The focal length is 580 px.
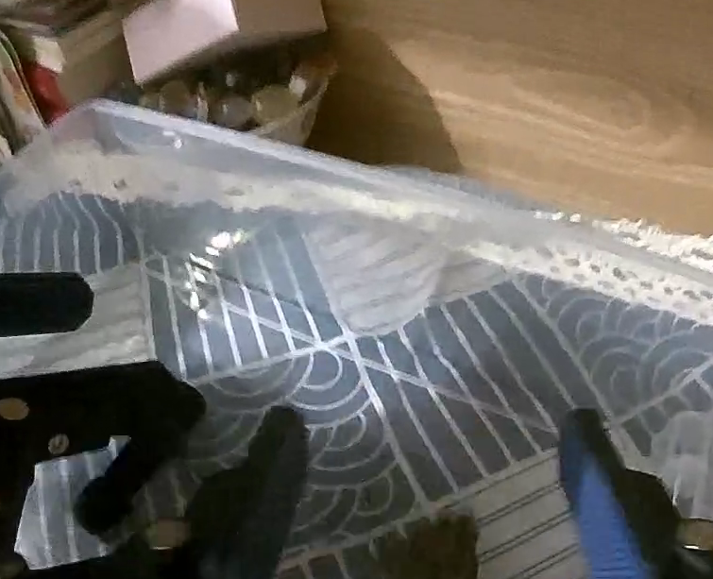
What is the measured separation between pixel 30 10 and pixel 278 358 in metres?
0.19

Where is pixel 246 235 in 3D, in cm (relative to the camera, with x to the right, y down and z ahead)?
(-4.7, -2.3, 24.6)

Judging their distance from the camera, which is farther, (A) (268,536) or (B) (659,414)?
(B) (659,414)

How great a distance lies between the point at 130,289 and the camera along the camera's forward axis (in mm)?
234

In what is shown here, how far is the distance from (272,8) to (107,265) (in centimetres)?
13.3

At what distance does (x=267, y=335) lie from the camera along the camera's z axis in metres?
0.21

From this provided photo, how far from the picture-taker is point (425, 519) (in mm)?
164

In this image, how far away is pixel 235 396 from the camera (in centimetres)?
19.7

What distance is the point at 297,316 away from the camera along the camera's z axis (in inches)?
8.65

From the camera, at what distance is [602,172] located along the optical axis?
0.26 metres

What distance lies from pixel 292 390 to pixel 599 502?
0.407ft

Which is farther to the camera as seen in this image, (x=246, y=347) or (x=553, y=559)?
(x=246, y=347)

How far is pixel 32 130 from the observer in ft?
0.89

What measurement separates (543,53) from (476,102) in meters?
0.04

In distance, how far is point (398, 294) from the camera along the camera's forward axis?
0.727 feet

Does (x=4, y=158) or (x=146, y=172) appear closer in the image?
(x=146, y=172)

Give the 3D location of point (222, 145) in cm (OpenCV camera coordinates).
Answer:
(-4.4, -4.6, 18.2)

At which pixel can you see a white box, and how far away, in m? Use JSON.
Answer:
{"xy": [219, 19], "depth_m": 0.217}
